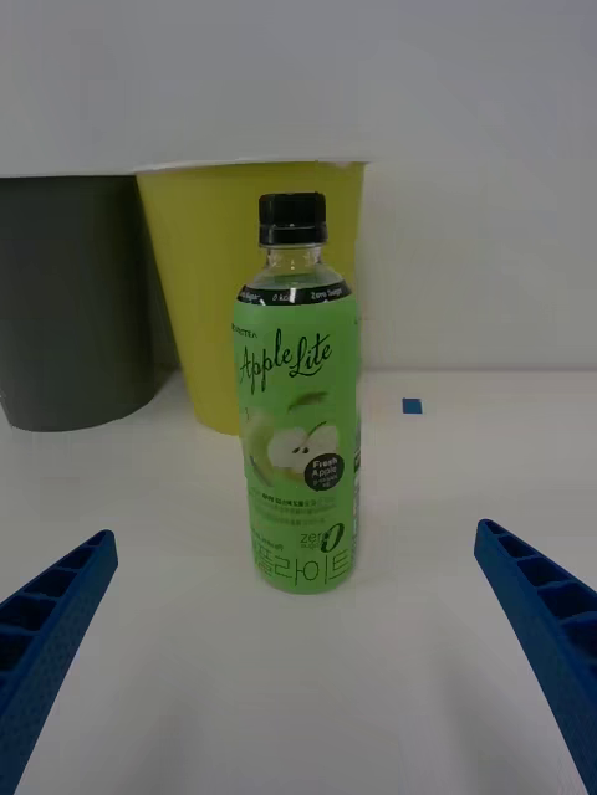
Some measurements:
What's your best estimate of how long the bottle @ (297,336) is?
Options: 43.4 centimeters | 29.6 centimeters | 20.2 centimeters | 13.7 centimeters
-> 20.2 centimeters
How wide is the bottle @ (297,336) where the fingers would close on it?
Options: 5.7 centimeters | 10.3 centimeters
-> 5.7 centimeters
